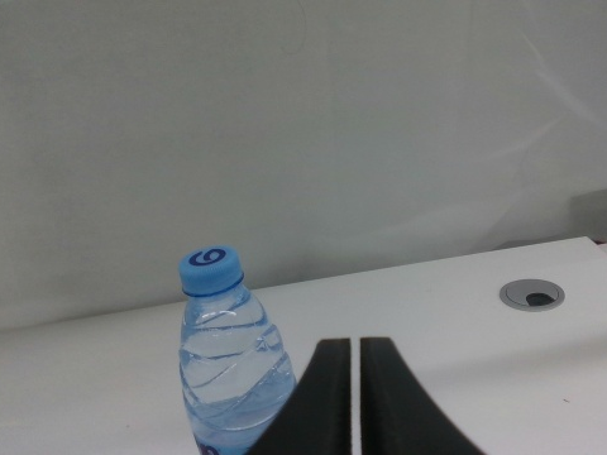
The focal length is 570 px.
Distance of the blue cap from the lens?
0.275 metres.

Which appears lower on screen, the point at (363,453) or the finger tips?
The point at (363,453).

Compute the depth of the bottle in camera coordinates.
0.289 metres.

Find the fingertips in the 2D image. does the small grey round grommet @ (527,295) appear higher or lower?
Higher.

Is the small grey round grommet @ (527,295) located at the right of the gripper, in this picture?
Yes.

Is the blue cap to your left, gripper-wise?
Yes.

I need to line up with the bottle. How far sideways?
Left 0.056 metres.

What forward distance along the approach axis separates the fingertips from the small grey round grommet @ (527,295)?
0.381 metres.

